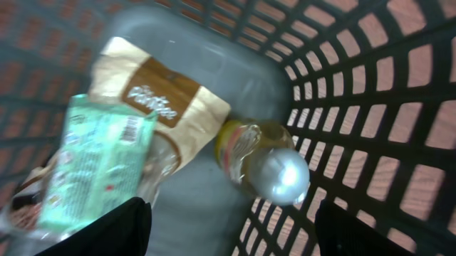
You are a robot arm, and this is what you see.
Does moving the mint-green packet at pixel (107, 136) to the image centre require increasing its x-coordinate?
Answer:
yes
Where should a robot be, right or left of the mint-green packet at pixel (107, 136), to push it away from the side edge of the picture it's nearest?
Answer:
left
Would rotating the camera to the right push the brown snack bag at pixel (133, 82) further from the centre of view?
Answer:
yes
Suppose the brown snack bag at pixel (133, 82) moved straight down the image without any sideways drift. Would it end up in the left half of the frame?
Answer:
yes
